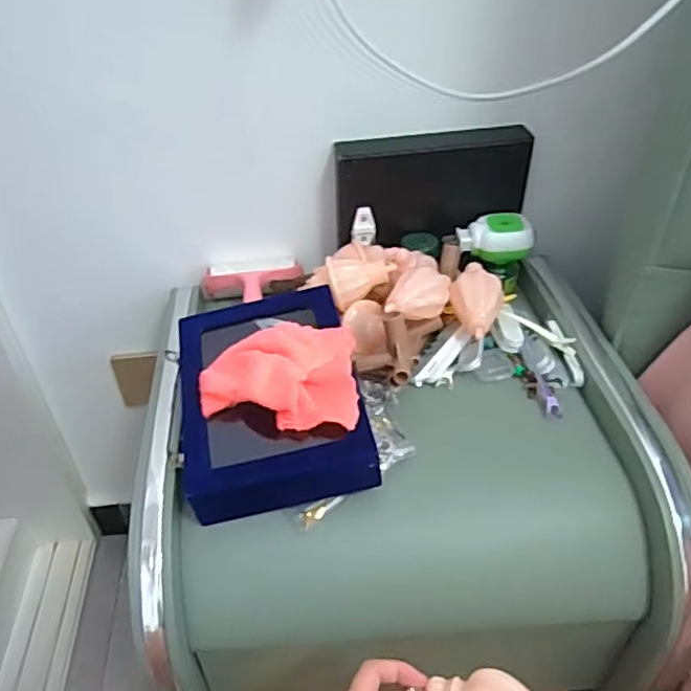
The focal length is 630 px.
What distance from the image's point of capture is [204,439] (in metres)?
0.513

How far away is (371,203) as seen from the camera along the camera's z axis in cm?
70.0

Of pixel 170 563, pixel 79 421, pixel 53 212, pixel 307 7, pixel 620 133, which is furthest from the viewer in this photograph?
pixel 79 421

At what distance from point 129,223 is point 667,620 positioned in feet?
2.562

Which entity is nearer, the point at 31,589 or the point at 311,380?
the point at 311,380

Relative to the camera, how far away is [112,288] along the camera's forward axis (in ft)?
2.903

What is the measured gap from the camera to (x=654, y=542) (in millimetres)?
515

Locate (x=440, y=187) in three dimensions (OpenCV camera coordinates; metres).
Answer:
(0.100, -0.170, 0.706)

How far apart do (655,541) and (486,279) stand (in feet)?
0.881

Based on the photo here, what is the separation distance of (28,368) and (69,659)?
433mm

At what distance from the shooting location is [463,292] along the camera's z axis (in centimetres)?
62.7

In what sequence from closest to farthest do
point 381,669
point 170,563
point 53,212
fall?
point 381,669 → point 170,563 → point 53,212

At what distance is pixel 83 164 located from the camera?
812 millimetres

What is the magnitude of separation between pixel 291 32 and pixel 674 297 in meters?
0.432

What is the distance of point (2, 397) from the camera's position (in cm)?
83.6

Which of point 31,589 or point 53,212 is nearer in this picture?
point 53,212

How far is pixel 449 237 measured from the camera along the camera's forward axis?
0.712 metres

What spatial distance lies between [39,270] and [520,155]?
595 mm

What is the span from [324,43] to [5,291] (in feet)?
1.554

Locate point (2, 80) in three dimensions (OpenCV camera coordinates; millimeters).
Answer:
(-390, -301, 694)

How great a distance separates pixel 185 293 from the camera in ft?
2.381

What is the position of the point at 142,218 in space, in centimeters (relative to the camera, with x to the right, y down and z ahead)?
(-29.5, -18.4, 89.6)

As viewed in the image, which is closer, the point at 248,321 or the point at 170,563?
the point at 170,563
